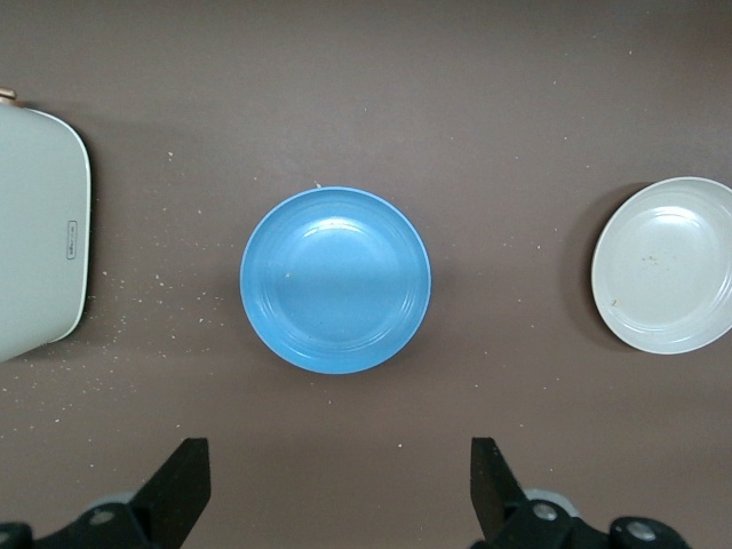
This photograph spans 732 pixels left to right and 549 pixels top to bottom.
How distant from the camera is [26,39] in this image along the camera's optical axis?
428 mm

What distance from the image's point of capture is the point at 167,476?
122 millimetres

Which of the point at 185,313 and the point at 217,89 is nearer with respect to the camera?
the point at 217,89

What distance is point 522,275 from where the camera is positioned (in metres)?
0.496

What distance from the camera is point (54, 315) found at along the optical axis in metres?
0.411

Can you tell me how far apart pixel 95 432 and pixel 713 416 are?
0.732 metres

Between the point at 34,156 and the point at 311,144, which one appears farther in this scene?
the point at 311,144

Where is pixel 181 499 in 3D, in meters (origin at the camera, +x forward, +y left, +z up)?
(0.127, 0.055, -0.064)

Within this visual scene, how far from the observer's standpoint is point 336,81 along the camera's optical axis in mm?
453

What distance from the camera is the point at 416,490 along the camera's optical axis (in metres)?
0.531

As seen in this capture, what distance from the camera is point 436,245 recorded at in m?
0.486

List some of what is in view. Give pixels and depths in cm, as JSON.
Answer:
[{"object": "blue plate", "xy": [335, 281], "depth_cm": 47.9}, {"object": "toaster", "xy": [40, 236], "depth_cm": 37.3}, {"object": "beige plate", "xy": [665, 264], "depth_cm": 49.8}]

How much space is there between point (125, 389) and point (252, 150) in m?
0.298

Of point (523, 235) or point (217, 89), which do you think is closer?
point (217, 89)

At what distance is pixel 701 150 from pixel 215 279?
0.552 m

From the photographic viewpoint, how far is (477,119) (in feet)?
1.534

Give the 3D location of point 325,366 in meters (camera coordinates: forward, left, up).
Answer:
(0.480, 0.048, -0.094)

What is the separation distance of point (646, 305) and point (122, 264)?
0.582 meters
